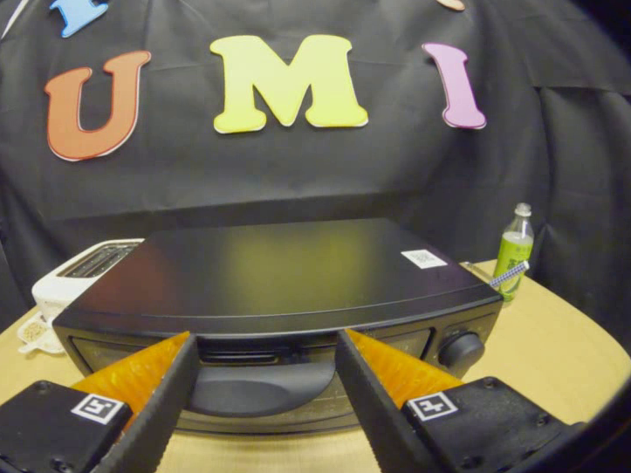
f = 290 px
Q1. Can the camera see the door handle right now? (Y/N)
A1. Y

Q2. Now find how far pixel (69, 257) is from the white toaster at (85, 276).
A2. 44.9 centimetres

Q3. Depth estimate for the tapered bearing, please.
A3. I can't answer that: there isn't a tapered bearing in the photo.

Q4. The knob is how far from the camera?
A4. 16.4 centimetres

